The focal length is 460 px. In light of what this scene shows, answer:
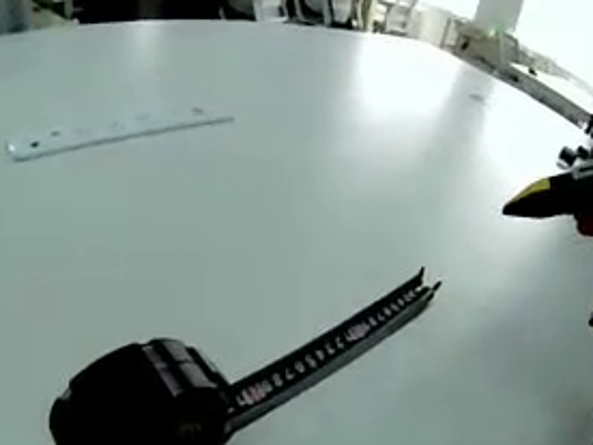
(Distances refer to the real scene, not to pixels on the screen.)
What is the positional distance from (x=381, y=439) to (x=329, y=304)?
0.118 metres

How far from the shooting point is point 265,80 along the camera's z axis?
753mm

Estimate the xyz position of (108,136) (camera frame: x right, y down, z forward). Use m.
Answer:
(-0.210, -0.101, 0.481)

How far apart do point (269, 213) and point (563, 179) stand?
26.5 centimetres

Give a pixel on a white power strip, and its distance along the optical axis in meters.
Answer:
[119,132], 0.493 meters

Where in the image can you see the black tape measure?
(142, 413)

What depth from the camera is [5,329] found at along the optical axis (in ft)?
0.819

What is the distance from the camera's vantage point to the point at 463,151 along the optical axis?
0.724m

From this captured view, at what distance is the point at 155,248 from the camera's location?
35.1 centimetres

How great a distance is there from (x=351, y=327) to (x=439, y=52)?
4.931 feet

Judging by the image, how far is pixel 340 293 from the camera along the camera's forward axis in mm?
365

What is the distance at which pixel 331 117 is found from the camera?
68.1 centimetres

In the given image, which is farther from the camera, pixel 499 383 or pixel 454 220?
pixel 454 220

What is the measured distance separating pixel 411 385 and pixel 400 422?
0.034 metres

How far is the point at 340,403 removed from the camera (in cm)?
27.9

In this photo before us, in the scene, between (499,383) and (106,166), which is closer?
(499,383)

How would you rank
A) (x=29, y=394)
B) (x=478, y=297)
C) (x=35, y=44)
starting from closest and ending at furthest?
(x=29, y=394)
(x=478, y=297)
(x=35, y=44)

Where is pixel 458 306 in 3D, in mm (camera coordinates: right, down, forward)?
(149, 73, 391)

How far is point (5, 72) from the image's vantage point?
597 millimetres
